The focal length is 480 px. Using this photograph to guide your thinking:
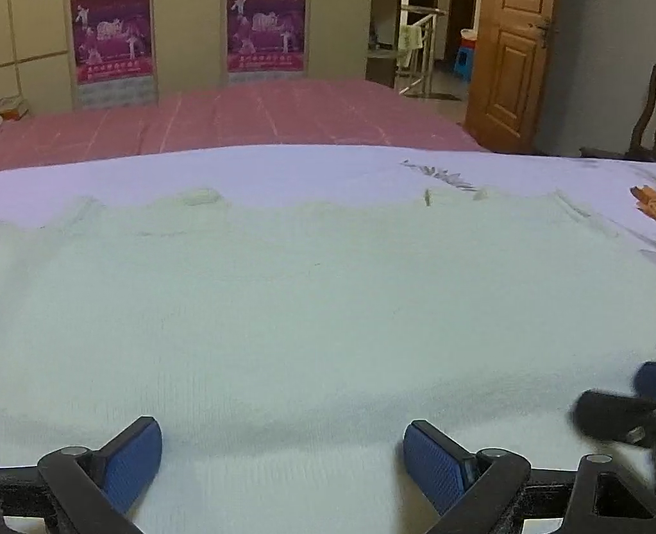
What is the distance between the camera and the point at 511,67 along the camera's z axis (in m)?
2.823

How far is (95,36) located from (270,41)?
0.856 metres

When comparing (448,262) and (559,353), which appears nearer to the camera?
(559,353)

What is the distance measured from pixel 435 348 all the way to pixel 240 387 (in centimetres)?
8.4

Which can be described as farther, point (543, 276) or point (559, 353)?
point (543, 276)

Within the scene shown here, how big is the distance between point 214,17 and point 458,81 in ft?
12.591

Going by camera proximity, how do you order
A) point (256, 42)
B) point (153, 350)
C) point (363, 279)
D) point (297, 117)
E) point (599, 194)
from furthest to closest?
point (256, 42) → point (297, 117) → point (599, 194) → point (363, 279) → point (153, 350)

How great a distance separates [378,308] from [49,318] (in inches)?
6.02

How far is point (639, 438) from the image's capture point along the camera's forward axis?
13.1 centimetres

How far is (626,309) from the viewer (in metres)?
0.240

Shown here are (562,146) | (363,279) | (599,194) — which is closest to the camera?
(363,279)

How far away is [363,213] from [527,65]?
9.589 ft

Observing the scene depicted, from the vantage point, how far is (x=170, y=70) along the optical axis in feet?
6.963

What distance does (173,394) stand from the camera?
16.6 cm

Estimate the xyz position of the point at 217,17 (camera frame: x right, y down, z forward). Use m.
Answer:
(-0.498, -1.219, 2.056)

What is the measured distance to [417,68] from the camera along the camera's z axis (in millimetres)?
4441

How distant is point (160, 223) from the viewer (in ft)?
0.882

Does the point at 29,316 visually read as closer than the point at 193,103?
Yes

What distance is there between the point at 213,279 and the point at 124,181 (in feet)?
0.471

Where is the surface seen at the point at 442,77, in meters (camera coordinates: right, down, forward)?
(1.338, -2.180, 5.115)

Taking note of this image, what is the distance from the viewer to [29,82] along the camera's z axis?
6.198 feet

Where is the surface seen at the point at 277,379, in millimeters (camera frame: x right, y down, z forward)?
(-19, 42, 177)

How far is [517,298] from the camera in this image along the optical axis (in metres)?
0.237
